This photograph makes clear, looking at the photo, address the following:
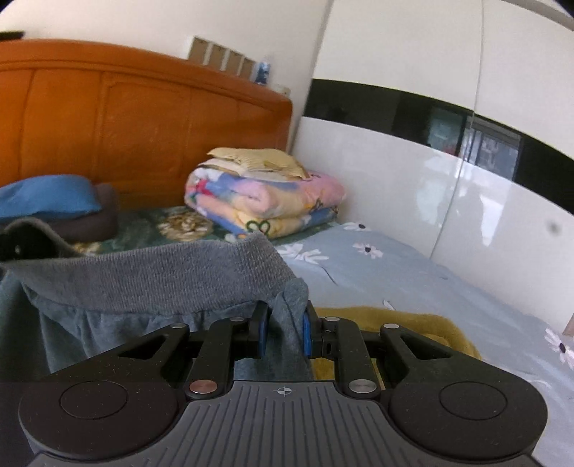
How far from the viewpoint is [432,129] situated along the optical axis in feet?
3.89

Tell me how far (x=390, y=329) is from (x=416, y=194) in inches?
56.54

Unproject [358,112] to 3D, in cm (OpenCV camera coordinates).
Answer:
(44.1, -80.3, 141.8)

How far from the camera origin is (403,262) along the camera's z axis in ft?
3.02

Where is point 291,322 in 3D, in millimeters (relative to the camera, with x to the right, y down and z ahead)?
(3, 34, 119)

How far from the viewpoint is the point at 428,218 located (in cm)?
129.5

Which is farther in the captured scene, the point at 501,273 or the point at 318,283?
the point at 501,273

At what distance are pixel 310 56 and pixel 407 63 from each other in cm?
65.6

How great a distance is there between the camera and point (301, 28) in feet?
4.29

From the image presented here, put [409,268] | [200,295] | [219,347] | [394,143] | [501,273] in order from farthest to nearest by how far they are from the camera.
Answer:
[394,143] → [501,273] → [409,268] → [200,295] → [219,347]

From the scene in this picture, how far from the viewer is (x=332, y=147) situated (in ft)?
5.12

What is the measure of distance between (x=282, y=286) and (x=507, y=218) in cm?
146.5

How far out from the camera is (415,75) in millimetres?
1160

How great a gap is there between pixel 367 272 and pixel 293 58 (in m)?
1.41

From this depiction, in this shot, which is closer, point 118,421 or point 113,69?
point 118,421

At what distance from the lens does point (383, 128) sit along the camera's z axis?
135.2 cm

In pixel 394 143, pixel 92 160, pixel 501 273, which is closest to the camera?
pixel 92 160

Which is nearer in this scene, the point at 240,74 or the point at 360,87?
the point at 240,74

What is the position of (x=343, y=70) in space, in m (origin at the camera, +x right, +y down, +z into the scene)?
(0.373, -1.124, 1.414)

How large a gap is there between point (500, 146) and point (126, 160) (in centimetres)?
169.1

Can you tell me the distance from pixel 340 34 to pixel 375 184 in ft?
3.55

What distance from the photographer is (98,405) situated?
0.04 m

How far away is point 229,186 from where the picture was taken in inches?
34.79
